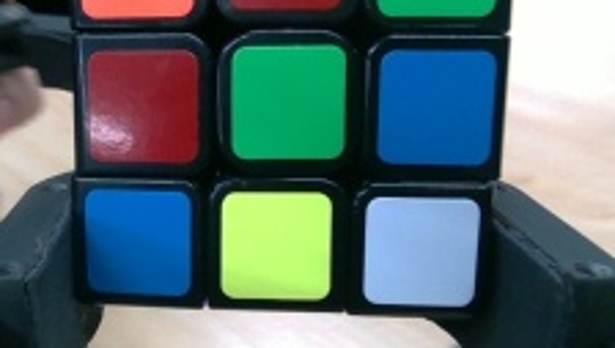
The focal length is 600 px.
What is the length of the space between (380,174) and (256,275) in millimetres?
21

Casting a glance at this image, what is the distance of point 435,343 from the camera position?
262 mm

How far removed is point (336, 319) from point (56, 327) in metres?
0.214

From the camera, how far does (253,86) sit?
0.077 meters

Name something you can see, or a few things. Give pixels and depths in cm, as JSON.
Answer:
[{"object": "cube", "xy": [284, 94], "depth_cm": 7.8}]

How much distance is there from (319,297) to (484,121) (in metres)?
0.032

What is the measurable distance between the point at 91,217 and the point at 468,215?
0.050 metres

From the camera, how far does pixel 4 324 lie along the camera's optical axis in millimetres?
63

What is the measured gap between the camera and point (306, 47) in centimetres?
7.7

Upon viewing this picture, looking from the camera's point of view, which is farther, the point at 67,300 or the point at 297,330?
the point at 297,330

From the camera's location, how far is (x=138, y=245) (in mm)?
78

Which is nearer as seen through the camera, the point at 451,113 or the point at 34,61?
the point at 451,113

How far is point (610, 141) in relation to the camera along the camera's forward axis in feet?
1.153

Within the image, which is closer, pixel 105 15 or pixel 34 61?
pixel 105 15

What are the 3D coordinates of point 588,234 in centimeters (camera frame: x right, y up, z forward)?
(13.0, -2.8, 30.1)

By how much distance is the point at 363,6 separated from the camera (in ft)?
0.254

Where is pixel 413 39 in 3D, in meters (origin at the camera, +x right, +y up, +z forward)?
(0.013, 0.017, 0.078)

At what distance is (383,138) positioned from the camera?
8.0cm
